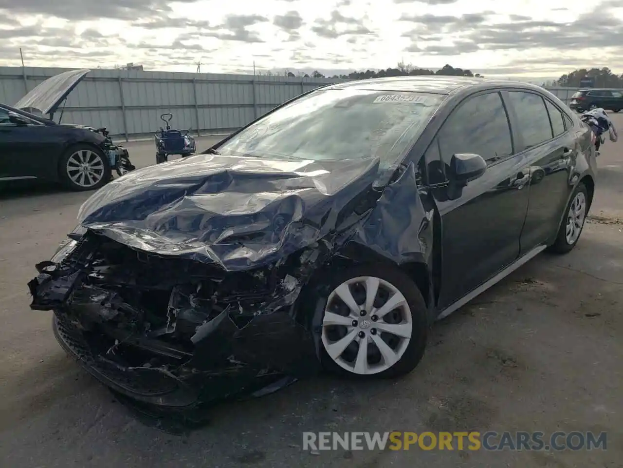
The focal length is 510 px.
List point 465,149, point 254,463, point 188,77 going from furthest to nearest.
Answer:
point 188,77
point 465,149
point 254,463

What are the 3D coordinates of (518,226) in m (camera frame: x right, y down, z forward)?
(1.55, -0.05, 3.82)

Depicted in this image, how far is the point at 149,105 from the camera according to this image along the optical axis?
1909 cm

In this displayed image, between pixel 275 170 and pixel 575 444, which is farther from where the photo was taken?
pixel 275 170

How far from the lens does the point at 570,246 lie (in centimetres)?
500

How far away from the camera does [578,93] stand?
3153 centimetres

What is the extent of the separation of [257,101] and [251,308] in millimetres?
21176

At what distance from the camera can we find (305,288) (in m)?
2.52

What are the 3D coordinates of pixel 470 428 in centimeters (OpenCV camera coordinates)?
(78, 95, 250)

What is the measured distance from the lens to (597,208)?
693 centimetres

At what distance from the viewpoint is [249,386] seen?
244cm

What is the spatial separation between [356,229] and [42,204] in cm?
642

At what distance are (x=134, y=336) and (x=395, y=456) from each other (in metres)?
1.33

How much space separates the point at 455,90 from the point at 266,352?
7.37 ft

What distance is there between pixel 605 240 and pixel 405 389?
12.8ft

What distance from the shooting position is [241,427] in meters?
2.50

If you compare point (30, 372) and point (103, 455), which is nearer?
point (103, 455)

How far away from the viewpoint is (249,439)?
7.91 feet

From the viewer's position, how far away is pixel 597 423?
2.53 m

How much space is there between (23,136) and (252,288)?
6903 millimetres

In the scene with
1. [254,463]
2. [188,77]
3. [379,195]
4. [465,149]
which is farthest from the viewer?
[188,77]

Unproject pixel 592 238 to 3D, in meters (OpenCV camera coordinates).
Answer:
(3.08, 0.05, 5.58)

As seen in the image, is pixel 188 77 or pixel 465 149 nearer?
pixel 465 149
